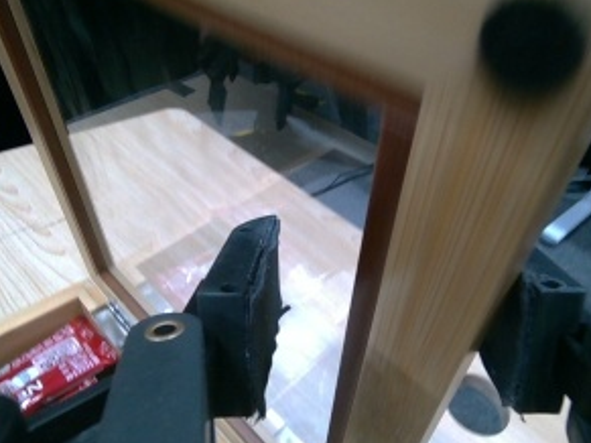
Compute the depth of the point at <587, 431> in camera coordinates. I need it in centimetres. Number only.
6.2

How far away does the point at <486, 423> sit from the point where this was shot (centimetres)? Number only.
31.5

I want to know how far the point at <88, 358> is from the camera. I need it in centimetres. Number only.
26.7

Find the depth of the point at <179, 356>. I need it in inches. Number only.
2.4

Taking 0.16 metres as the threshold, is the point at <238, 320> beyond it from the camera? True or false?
false

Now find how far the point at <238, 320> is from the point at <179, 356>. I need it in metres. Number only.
0.012

